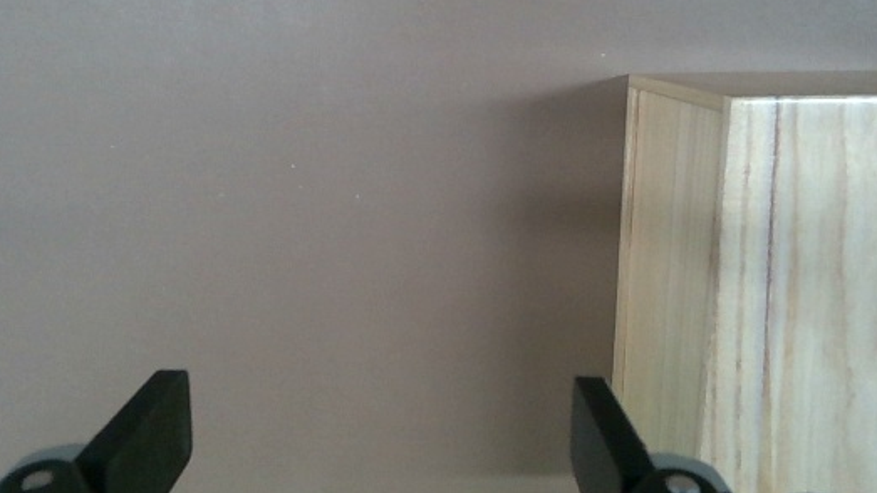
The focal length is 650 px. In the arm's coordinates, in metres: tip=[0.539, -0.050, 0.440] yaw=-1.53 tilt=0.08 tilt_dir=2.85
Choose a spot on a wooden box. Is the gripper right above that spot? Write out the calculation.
Wooden box: at (783, 324)
Where the gripper would land: (423, 158)
Offset right in the image ≈ 0.231 m
Offset up in the image ≈ -0.079 m
Image right, in the arm's axes = (cos(yaw), sin(yaw)) = (cos(-1.53), sin(-1.53)) = (0.041, -0.999)
Image up, in the arm's axes = (-sin(yaw), cos(yaw)) = (0.999, 0.041)
Move = offset right · image right + offset up · image up = 0.231 · (0.041, -0.999) + (-0.079) · (0.999, 0.041) = (-0.069, -0.234) m
New position = tip + move = (0.539, -0.050) + (-0.069, -0.234) = (0.470, -0.284) m
Distance to move = √((-0.069)² + (-0.234)²) = 0.244 m
Lined up (within 0.02 m)? 0.244 ≥ 0.02, so no
